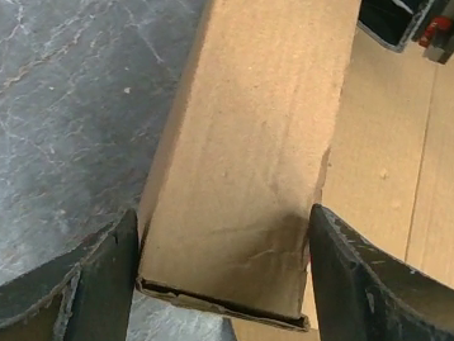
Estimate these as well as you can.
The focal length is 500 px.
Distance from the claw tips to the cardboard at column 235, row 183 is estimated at 1.3 cm.
